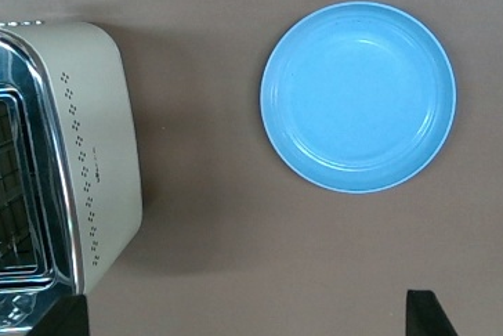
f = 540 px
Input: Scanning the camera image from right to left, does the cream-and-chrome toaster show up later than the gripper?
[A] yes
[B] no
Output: [A] yes
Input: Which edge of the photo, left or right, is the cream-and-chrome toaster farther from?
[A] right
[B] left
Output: [A] right
